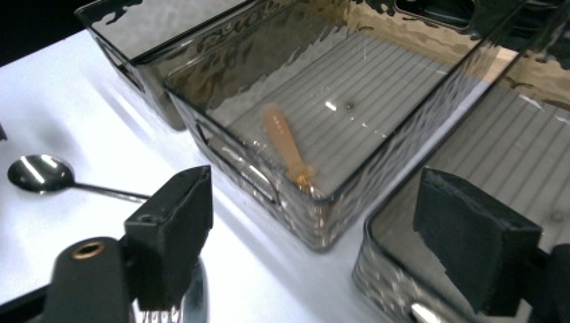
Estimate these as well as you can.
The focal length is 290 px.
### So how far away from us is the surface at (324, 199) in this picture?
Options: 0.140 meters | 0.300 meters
0.140 meters

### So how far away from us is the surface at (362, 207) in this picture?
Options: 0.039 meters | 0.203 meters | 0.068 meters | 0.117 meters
0.203 meters

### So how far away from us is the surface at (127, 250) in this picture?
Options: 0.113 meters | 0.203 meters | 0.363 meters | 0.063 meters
0.063 meters

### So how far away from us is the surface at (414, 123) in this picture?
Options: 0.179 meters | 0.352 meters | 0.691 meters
0.179 meters

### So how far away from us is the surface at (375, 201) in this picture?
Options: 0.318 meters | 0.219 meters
0.219 meters

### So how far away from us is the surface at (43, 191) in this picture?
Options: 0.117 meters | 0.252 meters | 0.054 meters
0.252 meters

